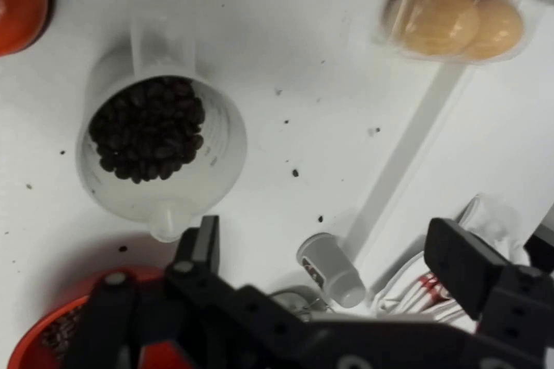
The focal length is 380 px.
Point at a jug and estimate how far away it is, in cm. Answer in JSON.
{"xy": [224, 139], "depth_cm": 21.3}
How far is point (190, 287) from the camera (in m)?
0.106
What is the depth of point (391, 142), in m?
0.362
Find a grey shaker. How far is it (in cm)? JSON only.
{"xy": [331, 268], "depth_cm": 36.1}
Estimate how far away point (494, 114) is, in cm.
41.8
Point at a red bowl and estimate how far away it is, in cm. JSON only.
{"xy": [25, 339], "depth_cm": 24.4}
